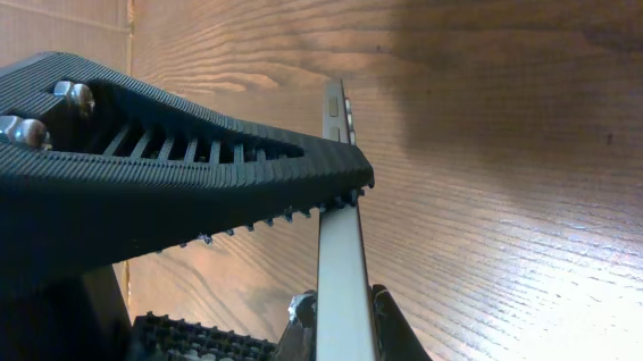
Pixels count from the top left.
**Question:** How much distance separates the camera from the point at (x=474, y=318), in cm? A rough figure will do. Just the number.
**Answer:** 20

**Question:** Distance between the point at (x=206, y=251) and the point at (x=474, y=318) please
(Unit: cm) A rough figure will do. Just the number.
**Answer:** 35

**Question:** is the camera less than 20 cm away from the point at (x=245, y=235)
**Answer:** no

